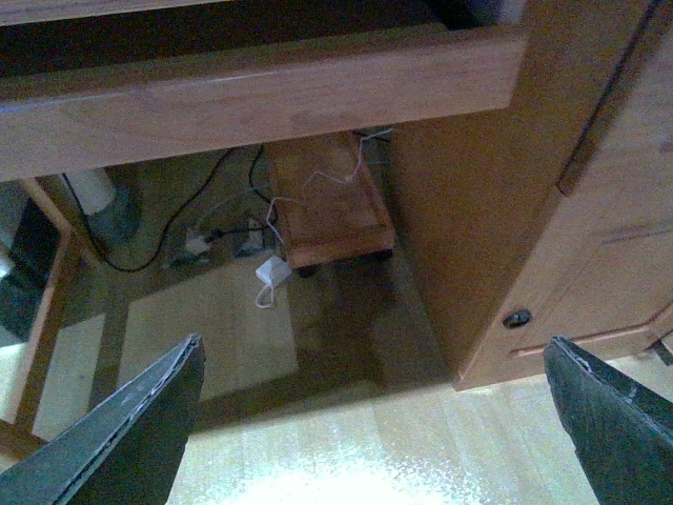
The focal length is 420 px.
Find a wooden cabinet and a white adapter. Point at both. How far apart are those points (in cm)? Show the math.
Wooden cabinet: at (547, 210), depth ≈ 43.3 cm
White adapter: at (271, 276), depth ≈ 100.4 cm
Offset in the image plane ≈ 38.6 cm
Depth offset = 100.4 − 43.3 = 57.1 cm
Straight-line distance = √(offset in the image plane² + depth offset²) = √(38.6² + 57.1²) = 68.9 cm
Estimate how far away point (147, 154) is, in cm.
26.6
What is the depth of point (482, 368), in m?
0.720
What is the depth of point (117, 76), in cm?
24.3
